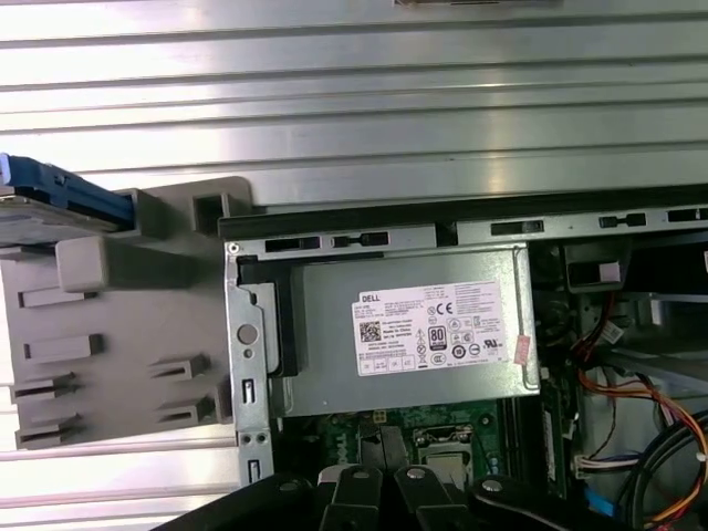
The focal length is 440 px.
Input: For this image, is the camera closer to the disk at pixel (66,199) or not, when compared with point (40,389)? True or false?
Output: True.
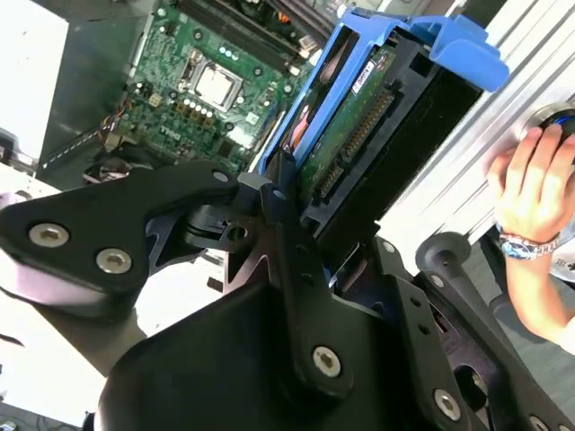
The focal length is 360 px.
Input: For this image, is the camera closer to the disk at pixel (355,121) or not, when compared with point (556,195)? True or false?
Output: True.
